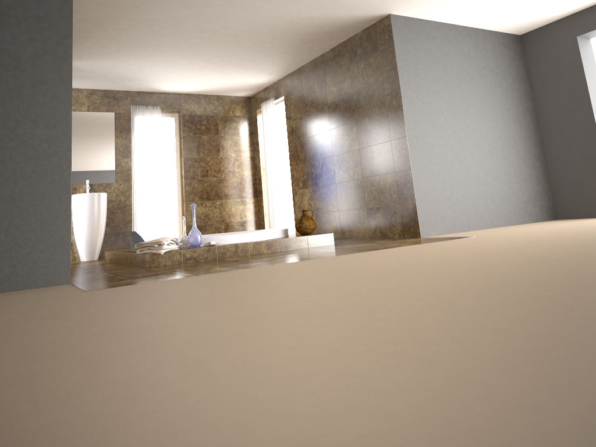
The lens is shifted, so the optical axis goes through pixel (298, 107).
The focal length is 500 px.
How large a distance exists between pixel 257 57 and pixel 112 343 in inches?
221

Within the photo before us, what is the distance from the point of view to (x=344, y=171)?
6.43 meters

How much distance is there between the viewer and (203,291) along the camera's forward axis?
2.45 metres

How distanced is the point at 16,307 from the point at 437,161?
4307mm

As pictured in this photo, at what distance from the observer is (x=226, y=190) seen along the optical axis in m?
8.33

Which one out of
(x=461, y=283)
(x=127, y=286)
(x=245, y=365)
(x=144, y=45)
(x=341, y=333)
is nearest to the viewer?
(x=245, y=365)

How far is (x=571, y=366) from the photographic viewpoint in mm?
912

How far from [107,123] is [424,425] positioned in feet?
24.8

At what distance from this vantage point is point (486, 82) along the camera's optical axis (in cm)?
634

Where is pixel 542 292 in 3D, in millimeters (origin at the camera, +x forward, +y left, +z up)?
(1641, -799, -602)

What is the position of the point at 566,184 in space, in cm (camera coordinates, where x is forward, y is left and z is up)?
(630, -337, -96)

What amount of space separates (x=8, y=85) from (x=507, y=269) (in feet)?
11.3

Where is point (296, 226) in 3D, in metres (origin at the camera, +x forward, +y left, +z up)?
(5.47, 0.02, -1.29)

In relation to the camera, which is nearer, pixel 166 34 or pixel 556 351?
pixel 556 351

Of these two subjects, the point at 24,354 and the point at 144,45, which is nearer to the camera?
the point at 24,354

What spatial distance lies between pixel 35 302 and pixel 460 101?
4.85m

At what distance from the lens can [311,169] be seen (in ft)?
23.4

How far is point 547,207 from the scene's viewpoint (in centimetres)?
638

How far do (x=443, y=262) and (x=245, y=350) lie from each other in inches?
70.4

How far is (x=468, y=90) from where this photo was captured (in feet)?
20.1

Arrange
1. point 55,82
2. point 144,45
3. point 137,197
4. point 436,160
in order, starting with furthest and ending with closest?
point 137,197
point 144,45
point 436,160
point 55,82

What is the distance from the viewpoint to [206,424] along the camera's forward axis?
80 centimetres

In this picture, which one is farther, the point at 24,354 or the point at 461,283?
the point at 461,283
